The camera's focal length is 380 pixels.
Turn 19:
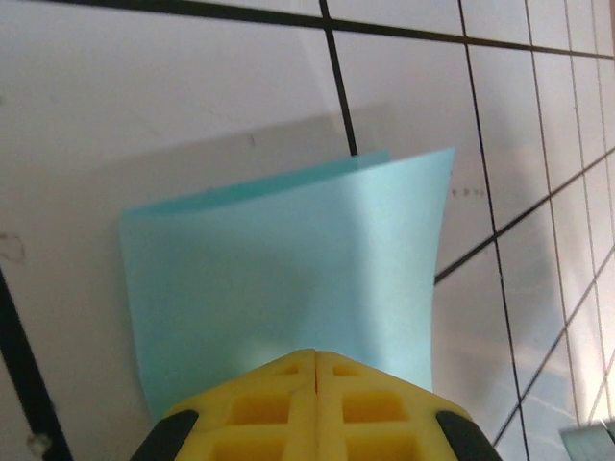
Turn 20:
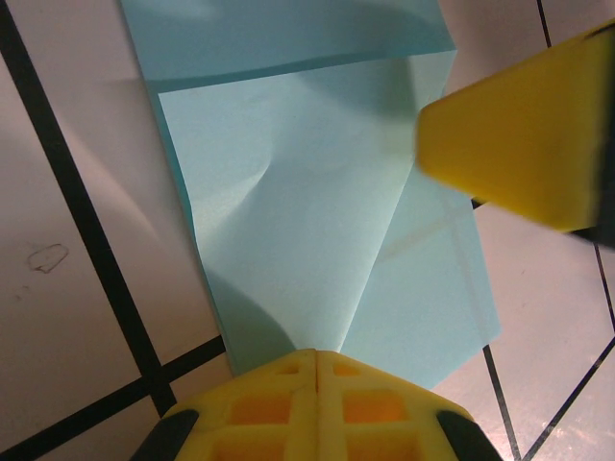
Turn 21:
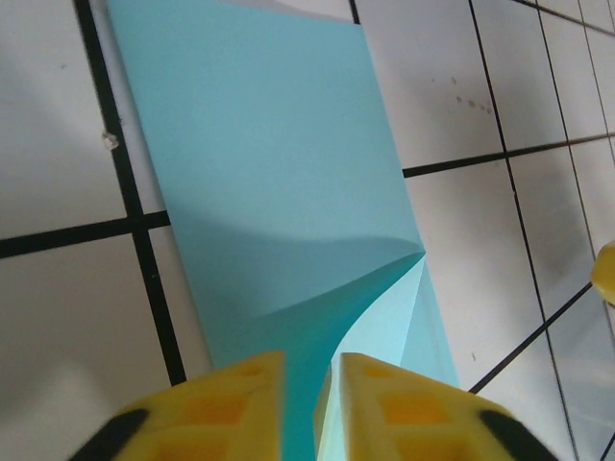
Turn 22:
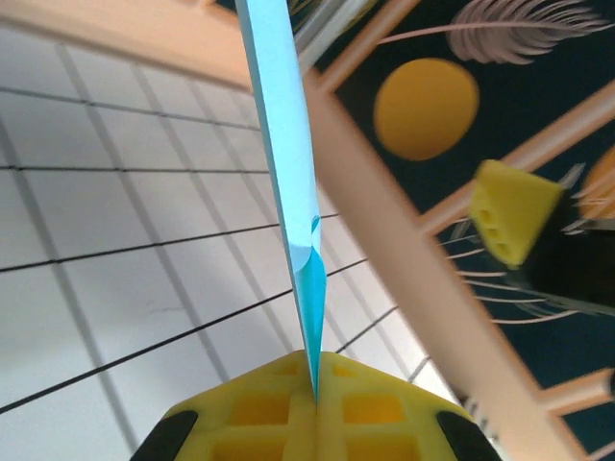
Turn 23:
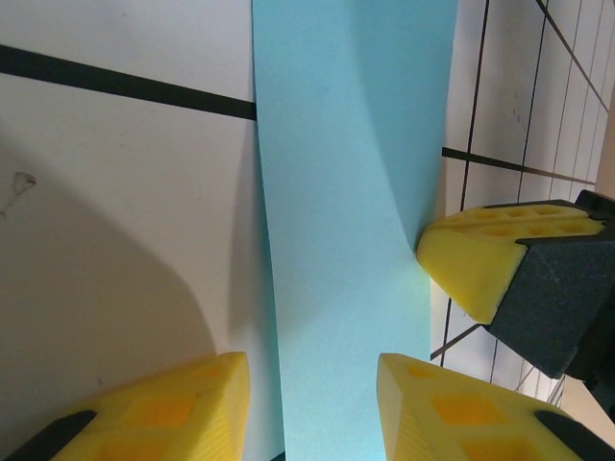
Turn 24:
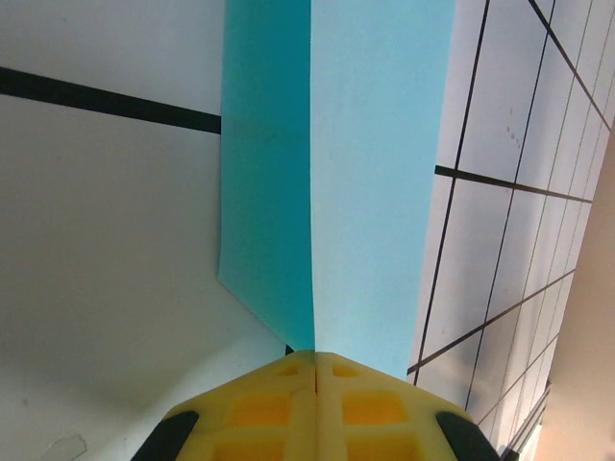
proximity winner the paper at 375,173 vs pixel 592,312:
The paper at 375,173
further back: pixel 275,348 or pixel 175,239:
Pixel 275,348
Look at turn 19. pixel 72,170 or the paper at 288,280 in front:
Pixel 72,170
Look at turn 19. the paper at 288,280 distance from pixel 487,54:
17.6 cm
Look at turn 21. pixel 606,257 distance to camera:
15.4 cm
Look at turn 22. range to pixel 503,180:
21.6 cm
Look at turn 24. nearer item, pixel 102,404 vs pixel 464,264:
Pixel 102,404
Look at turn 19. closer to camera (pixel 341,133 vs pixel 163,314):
Pixel 163,314
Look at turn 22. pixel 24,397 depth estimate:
25.6 cm
